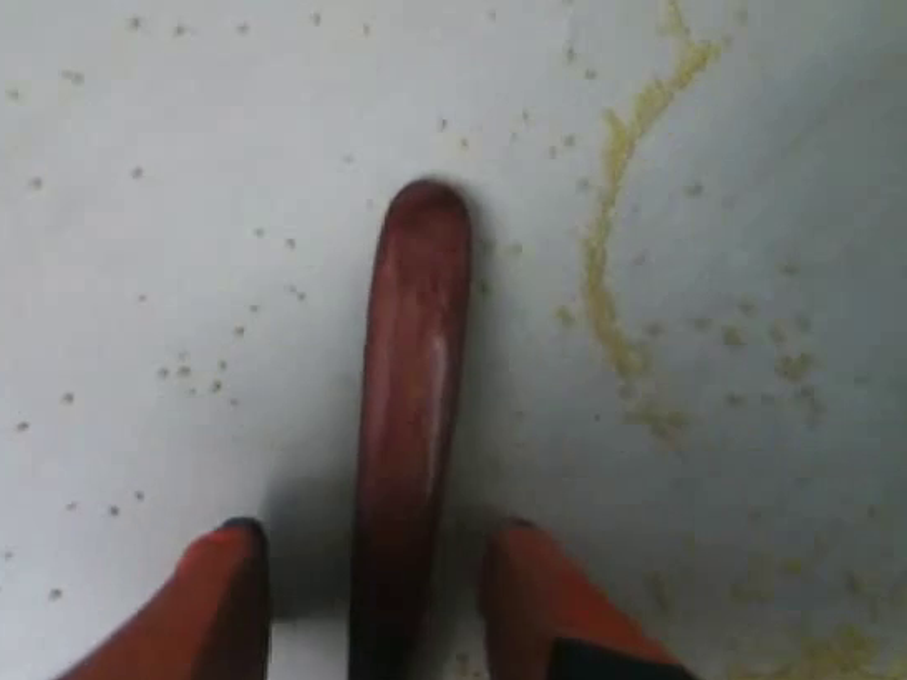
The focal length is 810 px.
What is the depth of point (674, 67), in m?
0.12
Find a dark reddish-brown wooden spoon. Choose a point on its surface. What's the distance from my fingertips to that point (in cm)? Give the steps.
Where the fingertips would meet: pixel (385, 579), depth ≈ 12.0 cm
Dark reddish-brown wooden spoon: pixel (418, 299), depth ≈ 11.3 cm
Ahead = object depth − fingertip depth = 11.3 − 12.0 = -0.7 cm
Right of the fingertips ≈ 0.4 cm
Down from the fingertips ≈ -4.0 cm
Straight-line distance = √(ahead² + right² + down²) = √((-0.7)² + 0.4² + (-4.0)²) = 4.1 cm
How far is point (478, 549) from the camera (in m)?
0.12
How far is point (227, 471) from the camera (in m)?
0.12
